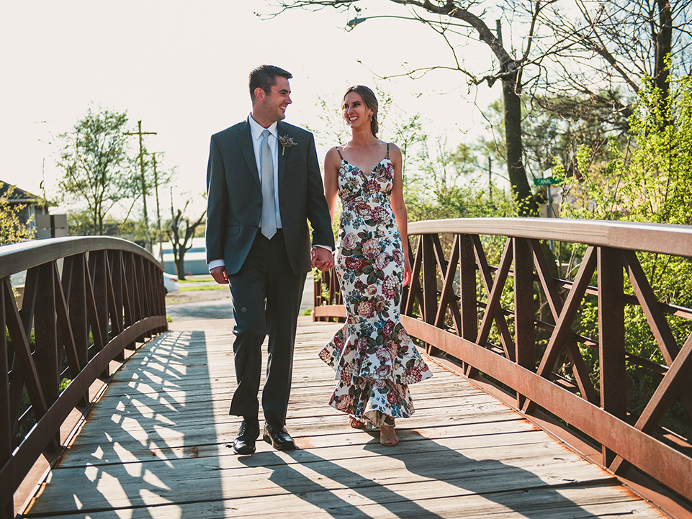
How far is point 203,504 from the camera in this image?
8.10 ft

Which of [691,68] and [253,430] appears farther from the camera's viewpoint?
[691,68]

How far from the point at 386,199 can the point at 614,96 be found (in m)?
7.66

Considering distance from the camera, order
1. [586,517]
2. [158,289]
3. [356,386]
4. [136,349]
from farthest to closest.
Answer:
[158,289], [136,349], [356,386], [586,517]

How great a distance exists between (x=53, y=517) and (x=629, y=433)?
2.14 metres

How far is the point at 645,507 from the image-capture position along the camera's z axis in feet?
7.58

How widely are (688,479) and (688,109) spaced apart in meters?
6.59

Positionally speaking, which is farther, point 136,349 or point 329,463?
point 136,349

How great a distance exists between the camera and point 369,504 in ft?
7.99

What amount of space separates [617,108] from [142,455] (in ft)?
29.7

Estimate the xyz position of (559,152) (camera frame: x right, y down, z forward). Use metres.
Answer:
(4.72, -2.37, 14.40)

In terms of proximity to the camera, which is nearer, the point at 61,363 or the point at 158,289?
the point at 61,363

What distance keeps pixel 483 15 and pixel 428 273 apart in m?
6.21

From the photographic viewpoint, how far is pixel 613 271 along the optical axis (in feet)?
8.46

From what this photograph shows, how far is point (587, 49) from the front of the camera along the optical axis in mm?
8972

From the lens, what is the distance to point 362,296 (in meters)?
3.41

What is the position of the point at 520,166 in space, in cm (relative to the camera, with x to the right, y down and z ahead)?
(296, -158, 1107)

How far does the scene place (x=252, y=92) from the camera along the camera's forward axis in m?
3.20

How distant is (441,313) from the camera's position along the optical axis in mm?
4942

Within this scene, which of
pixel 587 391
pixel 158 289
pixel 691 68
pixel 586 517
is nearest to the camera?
pixel 586 517

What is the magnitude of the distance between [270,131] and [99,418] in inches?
75.4

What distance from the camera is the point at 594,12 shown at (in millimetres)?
8574

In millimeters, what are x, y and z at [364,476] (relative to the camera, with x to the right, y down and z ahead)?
(78, 901, 2712)
